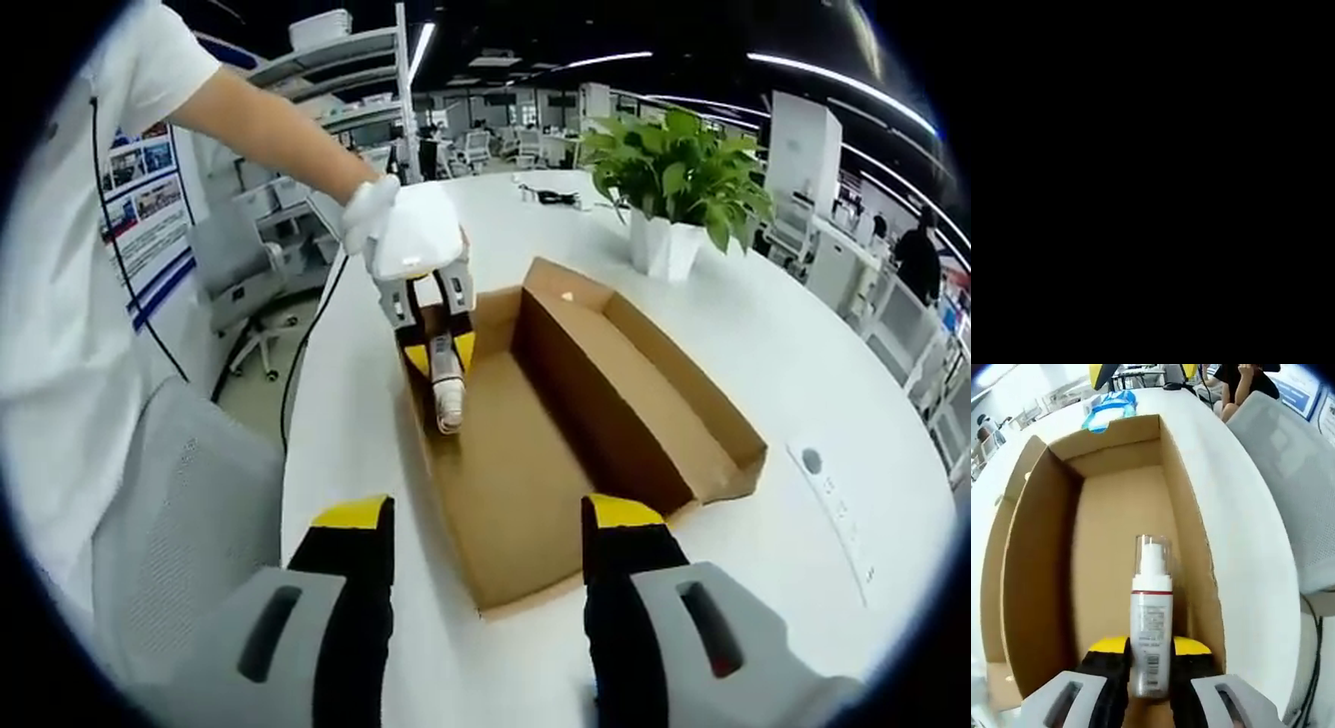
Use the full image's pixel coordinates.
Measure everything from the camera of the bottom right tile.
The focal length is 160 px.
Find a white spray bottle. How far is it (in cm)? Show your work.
Position in the image: (1150, 626)
Edges: (1130, 617), (1172, 618)
Size in pixels = √((1172 - 1130)² + (618 - 617)²) = 42 px
Real size ≈ 2.6 cm
Depth = focal length × real size / size in pixels = 160 × 2.6 / 42 = 9.9 cm
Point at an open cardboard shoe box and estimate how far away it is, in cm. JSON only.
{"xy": [1044, 561], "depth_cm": 14.6}
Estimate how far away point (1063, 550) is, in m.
0.181
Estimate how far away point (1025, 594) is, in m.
0.113
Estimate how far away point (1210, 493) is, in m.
0.201
